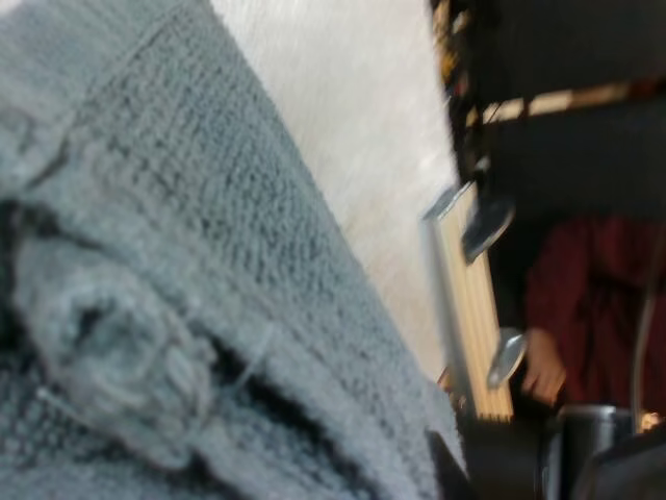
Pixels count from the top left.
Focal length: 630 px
Q1. Of the rail at [468, 302] and the spot at [346, 107], which lies nearer to the camera?
A1. Looking at the rail at [468, 302] and the spot at [346, 107], the camera sits closer to the spot at [346, 107].

Q2. Taking depth into account, what's the distance between the rail at [468, 302] and the spot at [346, 107]?
A2. The rail at [468, 302] and the spot at [346, 107] are 8.4 in apart.

Q3. Depth of the spot at [388, 28] from the viewer?
A3. The spot at [388, 28] appears at a camera distance of 16.7 in.

Q4. What's the distance to the spot at [580, 204] from the camera position?
A4. The estimated depth of the spot at [580, 204] from the camera is 43.6 in.

Q5. Figure out whether the spot at [439, 259] or the spot at [643, 90] is nearer the camera.
A5. Out of the spot at [643, 90] and the spot at [439, 259], closest to the camera is the spot at [439, 259].

Q6. How far back from the lens is the spot at [521, 113]?
A6. The camera is separated from the spot at [521, 113] by 45.3 in.

Q7. How far off is the spot at [536, 99] from whoever took this picture?
A7. The z-distance from the camera to the spot at [536, 99] is 44.7 in.

Q8. Could you work out the distance between the spot at [521, 113] and the spot at [580, 204]?
A8. A straight line from the spot at [521, 113] to the spot at [580, 204] would be 7.7 in long.

